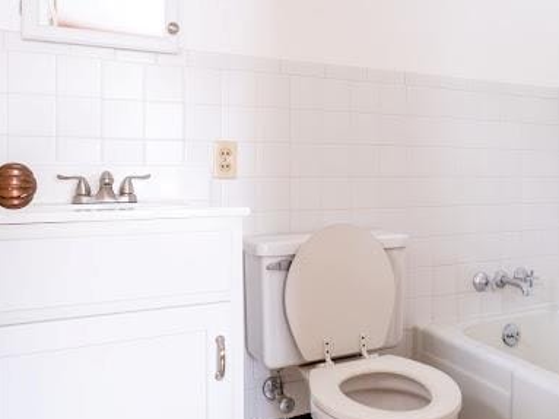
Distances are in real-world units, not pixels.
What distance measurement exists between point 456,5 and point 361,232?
41.7 inches

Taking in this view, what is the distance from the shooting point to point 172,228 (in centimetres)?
115

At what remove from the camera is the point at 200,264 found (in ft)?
3.90

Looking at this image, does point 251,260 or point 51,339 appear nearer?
point 51,339

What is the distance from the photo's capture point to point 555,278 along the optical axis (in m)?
2.17

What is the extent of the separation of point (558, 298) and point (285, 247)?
4.62ft

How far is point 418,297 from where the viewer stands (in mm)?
1935

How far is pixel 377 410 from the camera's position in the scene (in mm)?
1258

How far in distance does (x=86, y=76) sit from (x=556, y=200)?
1.94 m

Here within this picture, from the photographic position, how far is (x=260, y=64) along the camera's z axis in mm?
1697

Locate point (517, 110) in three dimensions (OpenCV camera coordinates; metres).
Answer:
(1.03, -0.43, 2.07)

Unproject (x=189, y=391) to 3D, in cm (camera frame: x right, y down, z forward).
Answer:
(-19, 40, 118)

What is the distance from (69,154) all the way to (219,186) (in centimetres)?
44

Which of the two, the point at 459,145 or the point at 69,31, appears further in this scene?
the point at 459,145

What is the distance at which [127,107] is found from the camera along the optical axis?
1.57m

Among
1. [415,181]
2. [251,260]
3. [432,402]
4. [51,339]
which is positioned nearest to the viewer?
[51,339]

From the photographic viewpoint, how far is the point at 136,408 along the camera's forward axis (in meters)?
1.14

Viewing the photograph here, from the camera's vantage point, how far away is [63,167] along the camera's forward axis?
1512 millimetres

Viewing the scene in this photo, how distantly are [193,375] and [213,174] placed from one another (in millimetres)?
673

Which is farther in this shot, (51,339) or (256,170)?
(256,170)

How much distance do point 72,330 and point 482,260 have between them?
1568 mm

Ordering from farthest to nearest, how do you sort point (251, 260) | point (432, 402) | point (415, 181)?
1. point (415, 181)
2. point (251, 260)
3. point (432, 402)

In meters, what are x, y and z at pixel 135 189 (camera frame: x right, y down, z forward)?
(-0.43, -0.07, 1.58)
